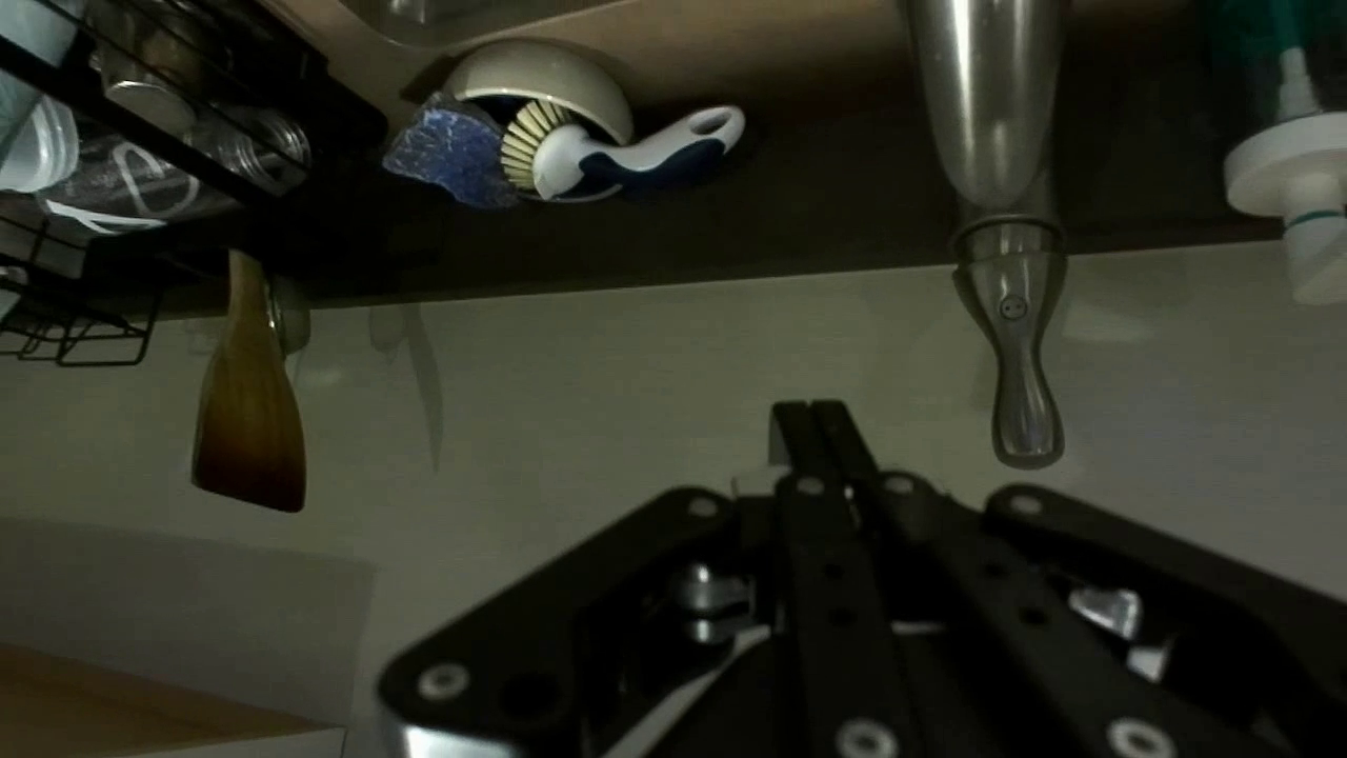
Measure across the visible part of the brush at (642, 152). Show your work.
Actual span ≈ 14.2 cm
Opposite edges: (500, 148), (723, 155)
Span in the image = √((723 − 500)² + (155 − 148)²) = 223 px
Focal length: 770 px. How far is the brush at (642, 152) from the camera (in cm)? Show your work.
Distance from the camera = focal length × actual span / span in the image = 770 × 14.2 / 223 = 49.0 cm
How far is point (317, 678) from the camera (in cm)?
57.2
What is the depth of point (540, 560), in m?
0.527
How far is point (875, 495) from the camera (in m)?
0.130
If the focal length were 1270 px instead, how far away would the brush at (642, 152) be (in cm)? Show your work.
Distance from the camera = focal length × actual span / span in the image = 1270 × 14.2 / 223 = 80.9 cm
